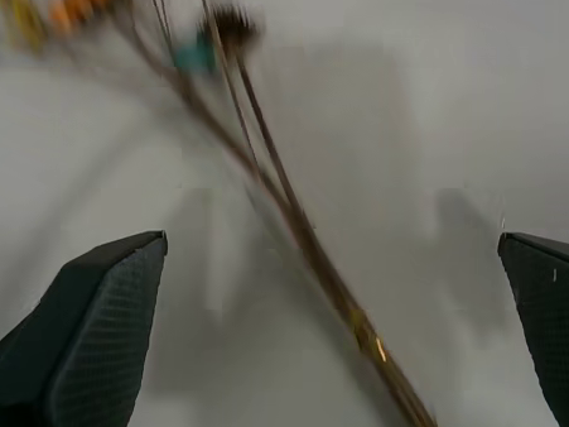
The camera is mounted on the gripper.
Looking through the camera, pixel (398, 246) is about 14.7 cm away.
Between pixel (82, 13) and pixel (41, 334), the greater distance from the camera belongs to pixel (82, 13).
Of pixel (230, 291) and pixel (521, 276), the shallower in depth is pixel (521, 276).
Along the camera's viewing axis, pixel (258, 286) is 14.7 cm out.
